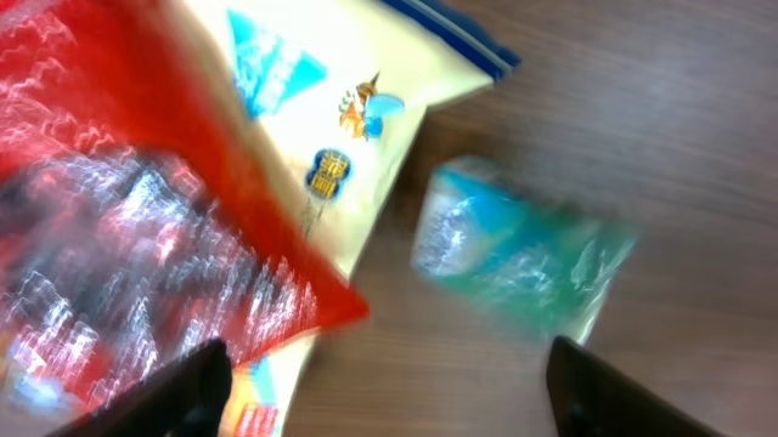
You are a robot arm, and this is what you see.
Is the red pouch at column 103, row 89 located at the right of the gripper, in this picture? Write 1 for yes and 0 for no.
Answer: 0
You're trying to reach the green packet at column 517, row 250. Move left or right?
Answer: Right
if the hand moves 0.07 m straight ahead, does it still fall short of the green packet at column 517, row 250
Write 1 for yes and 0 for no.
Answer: 1
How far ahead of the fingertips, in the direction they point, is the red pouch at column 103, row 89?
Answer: About 0.9 in
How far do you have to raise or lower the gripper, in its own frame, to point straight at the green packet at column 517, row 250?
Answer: Down by 1.1 in
